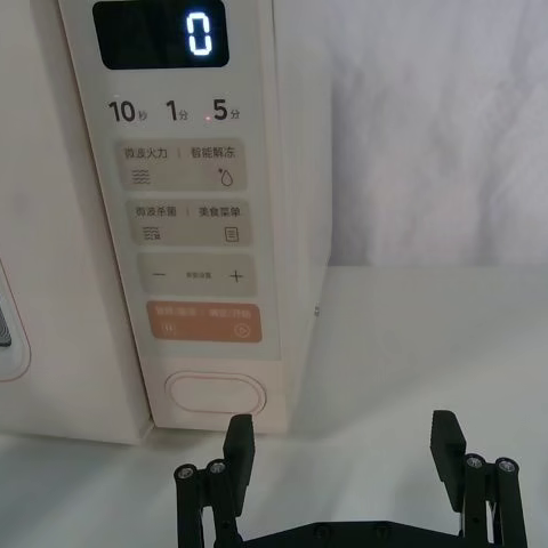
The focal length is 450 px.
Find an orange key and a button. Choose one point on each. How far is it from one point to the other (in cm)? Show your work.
Orange key: at (204, 322), depth ≈ 22.5 cm
Button: at (216, 394), depth ≈ 24.5 cm
Difference in the image plane ≈ 4.1 cm
Depth difference = 24.5 - 22.5 = 2.0 cm
Distance = sqrt(difference in the image plane^2 + depth difference^2) = sqrt(4.1^2 + 2.0^2) = 4.6 cm
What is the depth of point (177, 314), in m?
0.23
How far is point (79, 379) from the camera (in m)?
0.25
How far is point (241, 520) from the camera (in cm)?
22.4
